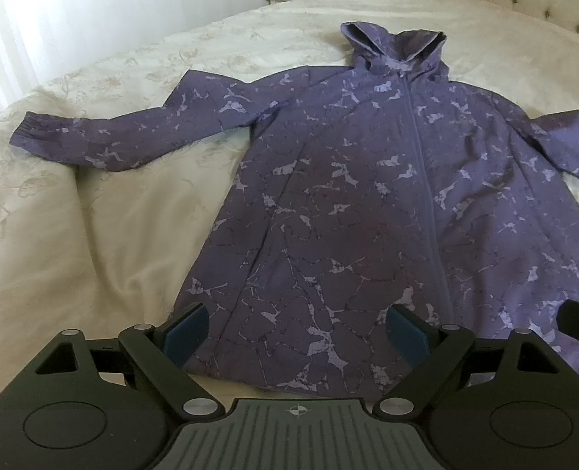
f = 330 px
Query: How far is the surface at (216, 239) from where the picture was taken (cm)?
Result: 28.2 cm
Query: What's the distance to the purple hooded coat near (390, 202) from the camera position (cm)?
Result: 31.9 cm
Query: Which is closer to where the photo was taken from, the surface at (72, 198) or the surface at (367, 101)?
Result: the surface at (72, 198)
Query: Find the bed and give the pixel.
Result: (78, 211)
